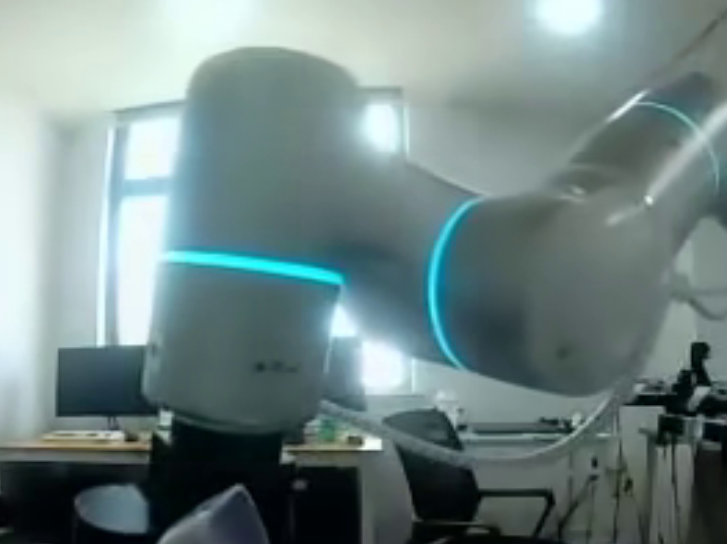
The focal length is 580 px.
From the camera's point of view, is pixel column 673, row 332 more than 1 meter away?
Yes.
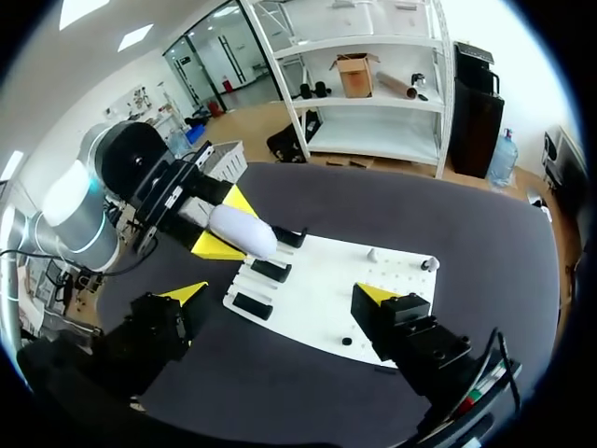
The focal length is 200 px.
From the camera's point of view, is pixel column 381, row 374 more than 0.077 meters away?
Yes.
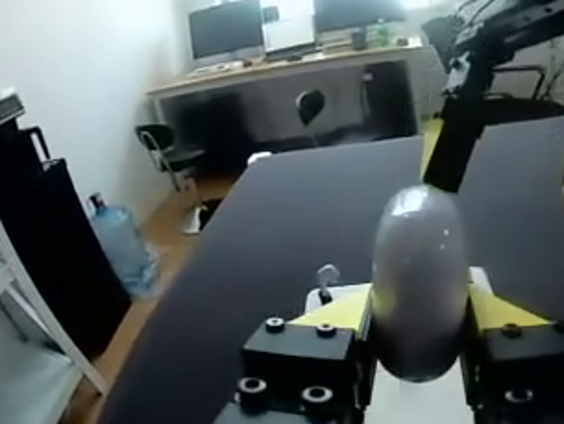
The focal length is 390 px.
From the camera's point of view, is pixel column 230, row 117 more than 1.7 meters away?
Yes.
